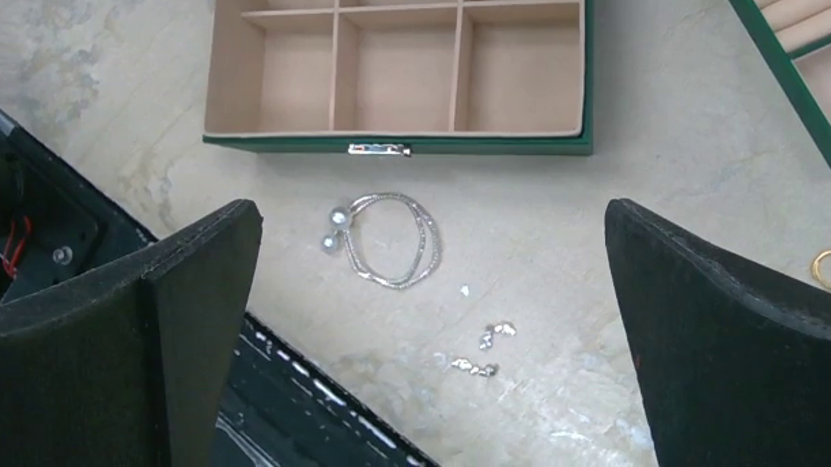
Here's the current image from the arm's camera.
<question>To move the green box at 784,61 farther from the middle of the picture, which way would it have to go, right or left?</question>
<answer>Right</answer>
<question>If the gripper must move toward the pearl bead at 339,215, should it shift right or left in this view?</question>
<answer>Left</answer>
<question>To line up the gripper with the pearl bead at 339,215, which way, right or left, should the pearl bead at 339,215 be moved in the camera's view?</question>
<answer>Right</answer>
